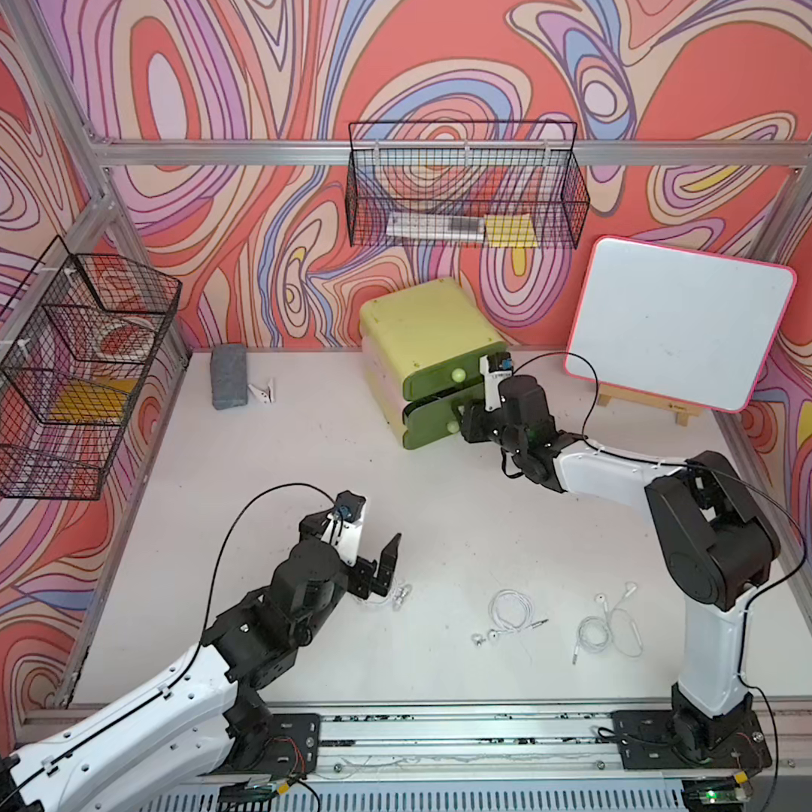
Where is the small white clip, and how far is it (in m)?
(267, 395), 1.116 m
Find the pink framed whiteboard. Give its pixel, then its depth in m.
(695, 328), 1.073 m
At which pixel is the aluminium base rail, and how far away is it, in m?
(469, 768), 0.741 m
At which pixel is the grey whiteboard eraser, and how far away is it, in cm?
(229, 380), 113.7 cm
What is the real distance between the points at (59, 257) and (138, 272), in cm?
10.9
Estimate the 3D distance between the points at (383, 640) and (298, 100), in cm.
85.2
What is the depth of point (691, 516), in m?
0.532
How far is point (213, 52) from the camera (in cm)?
81.3
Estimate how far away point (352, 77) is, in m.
0.846
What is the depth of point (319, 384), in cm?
116.1
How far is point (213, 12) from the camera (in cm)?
77.8
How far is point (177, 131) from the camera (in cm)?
89.9
